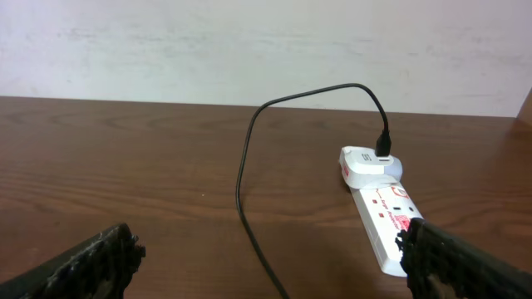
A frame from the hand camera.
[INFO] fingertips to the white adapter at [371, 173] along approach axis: 21.3 centimeters
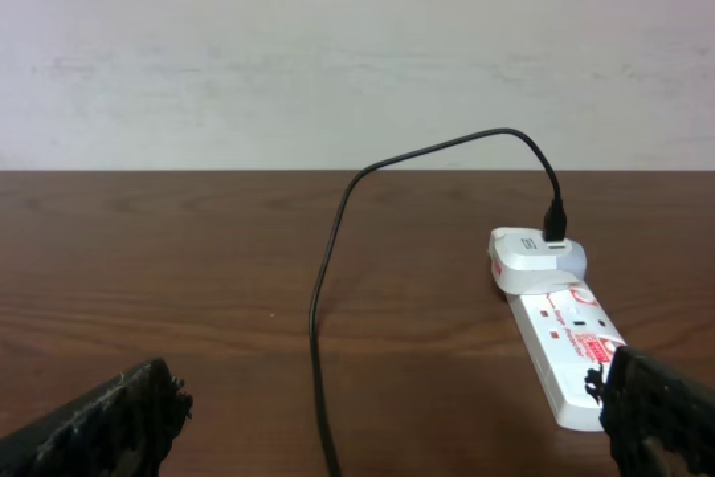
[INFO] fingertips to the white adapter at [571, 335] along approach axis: 17.2 centimeters
